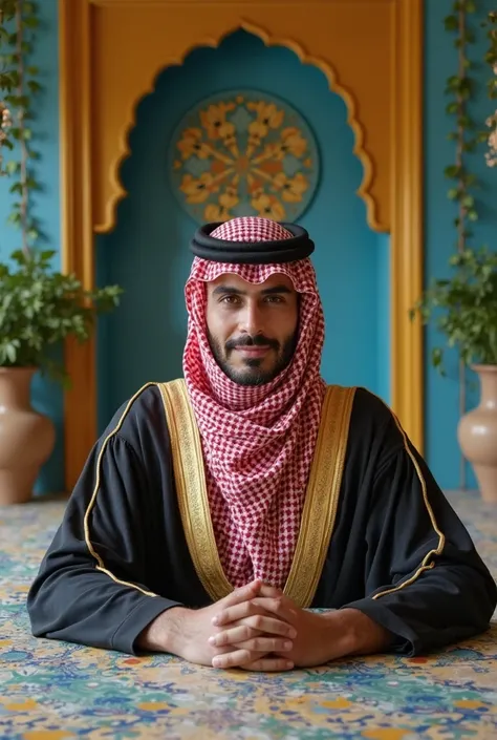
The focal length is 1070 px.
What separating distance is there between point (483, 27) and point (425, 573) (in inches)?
149

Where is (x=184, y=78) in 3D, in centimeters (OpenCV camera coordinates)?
(-33, -149, 545)

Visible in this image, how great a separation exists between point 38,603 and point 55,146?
353cm

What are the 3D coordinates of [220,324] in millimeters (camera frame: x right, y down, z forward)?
(-54, -87, 2055)

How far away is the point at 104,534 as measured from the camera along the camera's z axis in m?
1.96

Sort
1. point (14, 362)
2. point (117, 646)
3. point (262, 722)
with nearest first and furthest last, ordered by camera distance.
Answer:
point (262, 722)
point (117, 646)
point (14, 362)

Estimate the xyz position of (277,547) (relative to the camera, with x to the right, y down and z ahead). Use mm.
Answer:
(55, 339, 2039)

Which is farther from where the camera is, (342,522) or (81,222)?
(81,222)

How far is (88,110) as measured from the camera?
201 inches

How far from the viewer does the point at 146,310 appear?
5.53 meters

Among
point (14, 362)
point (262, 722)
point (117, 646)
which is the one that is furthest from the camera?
point (14, 362)

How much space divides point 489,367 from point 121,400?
6.42 feet

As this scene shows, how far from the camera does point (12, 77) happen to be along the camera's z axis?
4.98 m

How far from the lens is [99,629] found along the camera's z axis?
1.80m

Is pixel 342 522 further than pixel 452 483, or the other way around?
pixel 452 483

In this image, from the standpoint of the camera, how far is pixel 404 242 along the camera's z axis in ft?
16.8

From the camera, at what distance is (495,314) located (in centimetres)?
467

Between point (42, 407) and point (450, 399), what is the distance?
6.44 ft

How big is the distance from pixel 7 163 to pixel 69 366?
1010 mm

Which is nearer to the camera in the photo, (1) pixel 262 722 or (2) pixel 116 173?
(1) pixel 262 722

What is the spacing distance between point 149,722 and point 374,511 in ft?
2.30

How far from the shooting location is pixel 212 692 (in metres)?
1.59

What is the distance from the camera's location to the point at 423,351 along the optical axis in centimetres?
512
